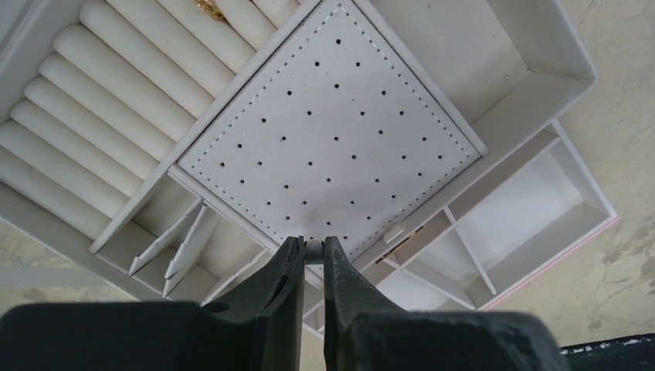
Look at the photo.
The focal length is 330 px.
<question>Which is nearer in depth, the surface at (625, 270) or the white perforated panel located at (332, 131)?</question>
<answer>white perforated panel located at (332, 131)</answer>
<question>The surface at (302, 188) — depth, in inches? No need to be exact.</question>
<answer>6</answer>
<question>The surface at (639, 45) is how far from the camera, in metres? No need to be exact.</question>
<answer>0.21</answer>
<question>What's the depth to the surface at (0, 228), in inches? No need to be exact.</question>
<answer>9</answer>
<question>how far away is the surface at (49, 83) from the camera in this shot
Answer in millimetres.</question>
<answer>138</answer>
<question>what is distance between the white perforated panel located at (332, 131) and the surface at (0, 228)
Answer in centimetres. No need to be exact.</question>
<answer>26</answer>
